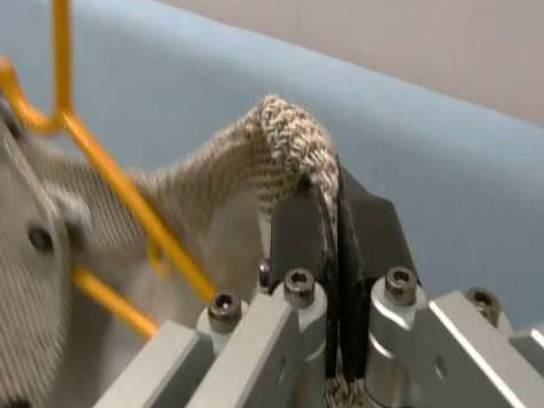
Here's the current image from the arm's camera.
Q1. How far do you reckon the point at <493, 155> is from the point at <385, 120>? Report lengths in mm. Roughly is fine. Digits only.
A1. 137

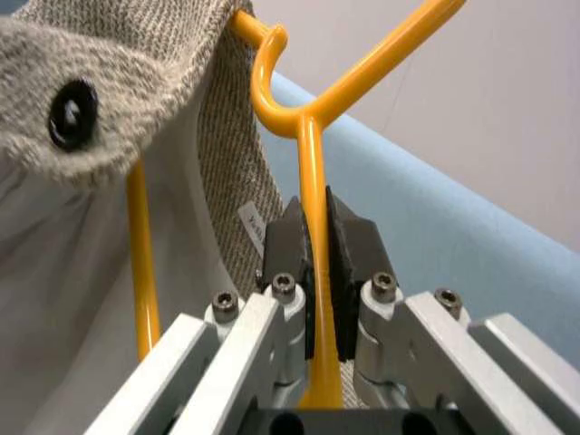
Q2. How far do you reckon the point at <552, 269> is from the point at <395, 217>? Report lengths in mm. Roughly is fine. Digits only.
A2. 219

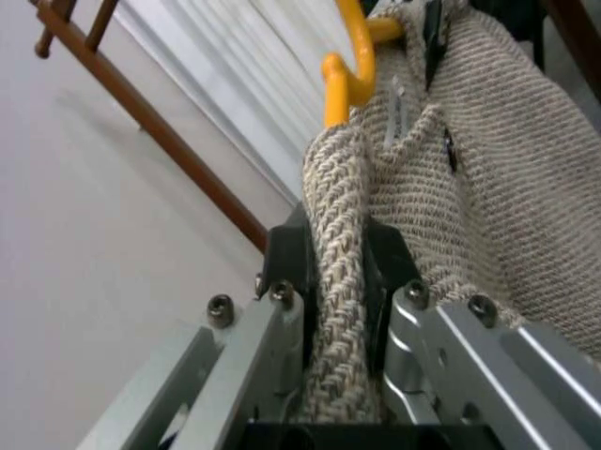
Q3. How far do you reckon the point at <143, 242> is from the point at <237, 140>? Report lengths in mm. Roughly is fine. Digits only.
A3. 546

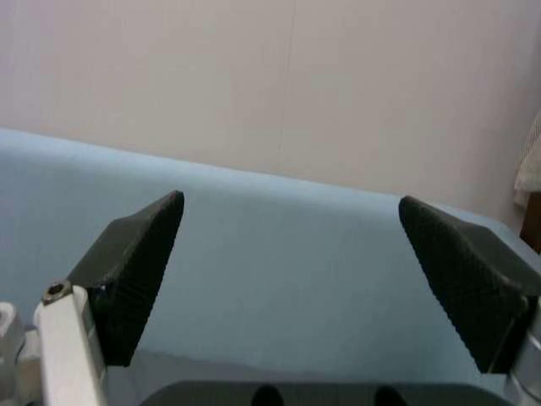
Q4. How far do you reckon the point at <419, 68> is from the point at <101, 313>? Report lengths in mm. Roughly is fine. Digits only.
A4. 896

